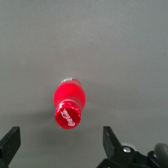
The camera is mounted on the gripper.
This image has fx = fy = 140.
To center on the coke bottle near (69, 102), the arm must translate right.
